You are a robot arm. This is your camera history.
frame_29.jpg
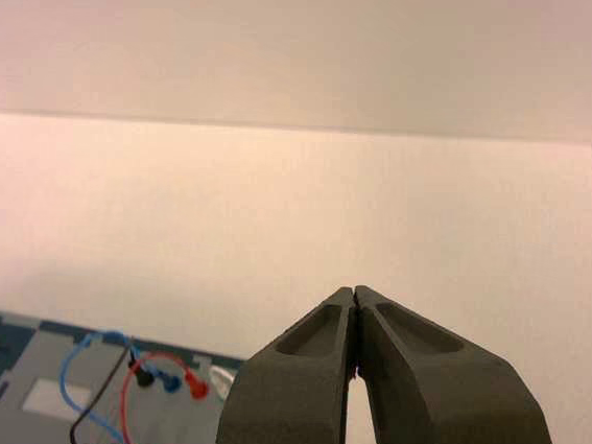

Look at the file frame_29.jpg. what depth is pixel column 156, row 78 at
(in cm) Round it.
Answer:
64 cm
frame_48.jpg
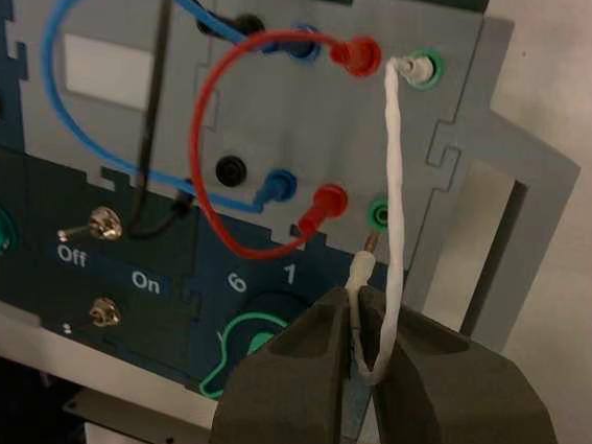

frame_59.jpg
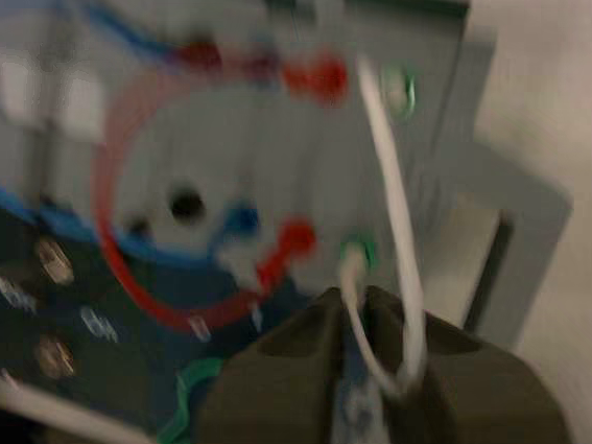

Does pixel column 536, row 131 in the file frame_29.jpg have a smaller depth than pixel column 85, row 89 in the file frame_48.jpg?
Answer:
No
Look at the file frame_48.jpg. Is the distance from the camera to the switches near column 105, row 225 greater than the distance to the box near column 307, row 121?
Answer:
Yes
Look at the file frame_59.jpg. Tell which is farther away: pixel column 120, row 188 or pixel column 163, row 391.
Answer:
Pixel column 163, row 391
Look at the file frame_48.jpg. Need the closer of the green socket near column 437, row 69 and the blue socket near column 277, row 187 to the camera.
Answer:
The green socket
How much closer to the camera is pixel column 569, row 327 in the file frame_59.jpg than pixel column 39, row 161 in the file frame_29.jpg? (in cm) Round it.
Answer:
45 cm
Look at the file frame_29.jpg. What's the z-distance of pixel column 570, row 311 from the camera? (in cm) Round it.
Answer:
45 cm
